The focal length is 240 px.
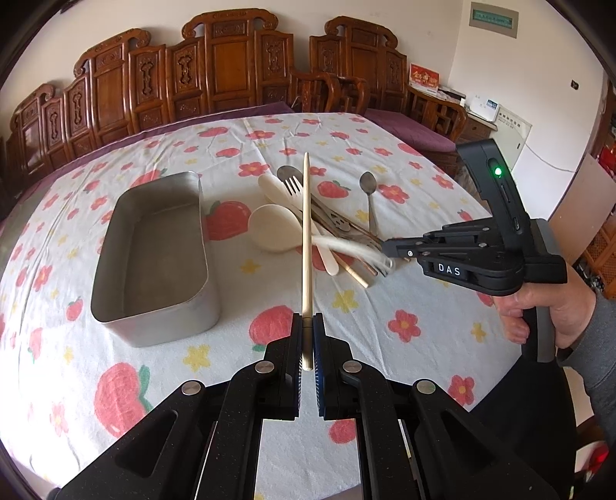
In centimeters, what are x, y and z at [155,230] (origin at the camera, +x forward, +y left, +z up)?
(27.0, 20.5, 4.3)

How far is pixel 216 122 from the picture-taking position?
559 millimetres

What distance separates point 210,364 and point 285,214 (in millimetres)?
186

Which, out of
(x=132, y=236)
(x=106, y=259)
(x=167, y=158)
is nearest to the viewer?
(x=106, y=259)

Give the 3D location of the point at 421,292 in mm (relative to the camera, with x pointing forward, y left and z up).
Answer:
(243, -128, -34)

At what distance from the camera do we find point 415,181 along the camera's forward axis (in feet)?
1.343

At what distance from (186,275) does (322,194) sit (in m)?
0.223

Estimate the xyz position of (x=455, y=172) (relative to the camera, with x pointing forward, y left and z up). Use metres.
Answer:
(1.120, -0.864, 0.526)

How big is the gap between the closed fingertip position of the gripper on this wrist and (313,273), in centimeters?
12.0

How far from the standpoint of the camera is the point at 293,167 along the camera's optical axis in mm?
361

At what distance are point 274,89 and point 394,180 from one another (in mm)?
1074

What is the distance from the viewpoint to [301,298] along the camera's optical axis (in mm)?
228

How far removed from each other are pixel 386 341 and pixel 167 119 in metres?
1.373

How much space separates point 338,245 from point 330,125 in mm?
487

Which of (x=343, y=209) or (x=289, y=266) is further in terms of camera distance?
(x=343, y=209)

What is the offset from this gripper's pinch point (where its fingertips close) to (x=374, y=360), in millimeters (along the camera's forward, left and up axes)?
(61, -60, -52)

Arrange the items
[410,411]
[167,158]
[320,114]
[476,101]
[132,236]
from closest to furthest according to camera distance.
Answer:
[410,411] < [132,236] < [167,158] < [320,114] < [476,101]

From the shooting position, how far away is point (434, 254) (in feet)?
0.555

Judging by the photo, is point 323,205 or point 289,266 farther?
point 323,205

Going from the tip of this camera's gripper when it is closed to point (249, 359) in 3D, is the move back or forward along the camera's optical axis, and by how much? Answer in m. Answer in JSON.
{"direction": "forward", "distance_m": 0.054}

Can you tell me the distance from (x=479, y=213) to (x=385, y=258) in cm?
29.4

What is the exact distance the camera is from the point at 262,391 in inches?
2.84

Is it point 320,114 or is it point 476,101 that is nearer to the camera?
point 320,114

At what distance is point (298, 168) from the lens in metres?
0.390

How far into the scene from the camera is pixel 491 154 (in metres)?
0.100

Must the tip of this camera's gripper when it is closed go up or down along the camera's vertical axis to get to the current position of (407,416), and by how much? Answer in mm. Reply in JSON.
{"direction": "down", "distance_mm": 18}

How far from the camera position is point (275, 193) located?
31.1 centimetres
